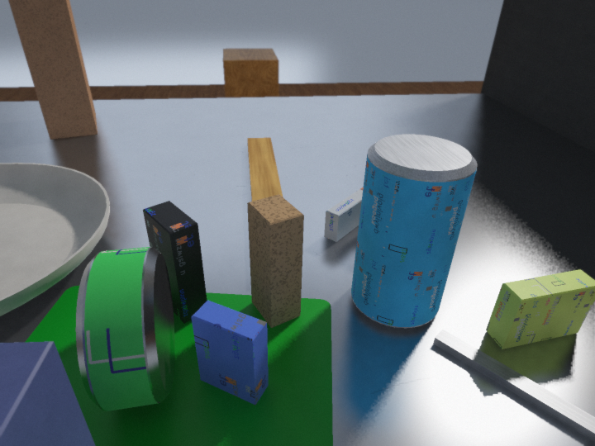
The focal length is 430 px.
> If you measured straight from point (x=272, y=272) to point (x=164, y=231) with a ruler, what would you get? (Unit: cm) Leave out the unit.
7.2
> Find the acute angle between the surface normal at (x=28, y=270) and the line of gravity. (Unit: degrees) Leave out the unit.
0
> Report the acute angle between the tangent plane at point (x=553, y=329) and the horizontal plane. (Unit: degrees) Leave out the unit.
90
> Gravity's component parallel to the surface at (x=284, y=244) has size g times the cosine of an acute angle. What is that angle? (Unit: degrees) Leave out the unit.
0
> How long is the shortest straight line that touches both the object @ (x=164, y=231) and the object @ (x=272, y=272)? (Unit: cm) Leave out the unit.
3.2
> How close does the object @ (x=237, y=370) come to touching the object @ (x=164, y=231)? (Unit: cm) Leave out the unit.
4.2
